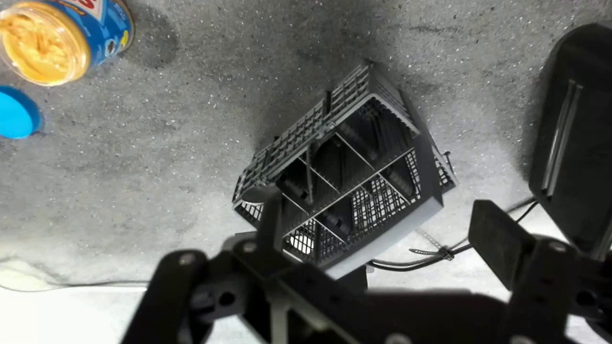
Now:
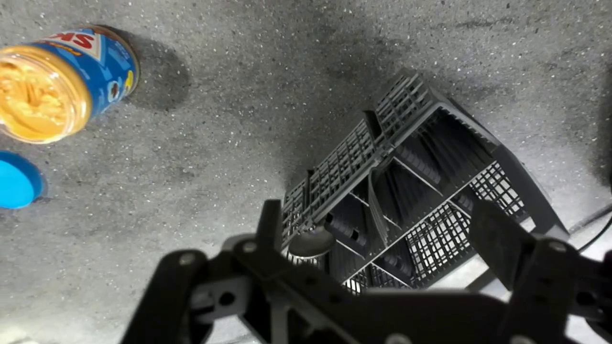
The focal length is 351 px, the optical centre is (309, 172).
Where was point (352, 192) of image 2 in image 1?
[300, 157]
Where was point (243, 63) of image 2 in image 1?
[225, 36]
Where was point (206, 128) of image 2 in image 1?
[189, 89]
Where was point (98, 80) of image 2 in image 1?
[97, 38]
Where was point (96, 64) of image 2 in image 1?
[97, 23]
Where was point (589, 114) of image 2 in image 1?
[516, 118]
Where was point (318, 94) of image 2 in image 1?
[288, 72]
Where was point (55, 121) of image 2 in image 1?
[59, 68]
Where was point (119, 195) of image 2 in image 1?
[108, 138]
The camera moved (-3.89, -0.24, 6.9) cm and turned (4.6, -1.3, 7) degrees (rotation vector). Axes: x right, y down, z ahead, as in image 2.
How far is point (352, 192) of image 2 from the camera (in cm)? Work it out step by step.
In image 1: (300, 157)
Lens distortion: small
With the camera's turn undone = (300, 157) rotated by (-4.6, 1.3, -7) degrees = (308, 186)
Shift in x = 308 − 352 = -44 px
Pixels from centre = 308 − 309 = -1 px
Depth = (focal length × move right − pixels from centre × move ahead) ÷ shift = (351 × (-3.89) − (-1) × 6.9) ÷ (-44) = (-1365.39 − (-6.9)) ÷ (-44) = -1358.49 ÷ (-44) = 30.9 cm
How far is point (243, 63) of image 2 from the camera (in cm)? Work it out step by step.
In image 1: (225, 36)
Lens distortion: small
With the camera's turn undone = (225, 36) rotated by (-4.6, 1.3, -7) degrees = (222, 78)
Shift in x = 222 − 243 = -21 px
Pixels from centre = 222 − 309 = -87 px
Depth = (focal length × move right − pixels from centre × move ahead) ÷ shift = (351 × (-3.89) − (-87) × 6.9) ÷ (-21) = (-1365.39 − (-600.3)) ÷ (-21) = -765.09 ÷ (-21) = 36.4 cm
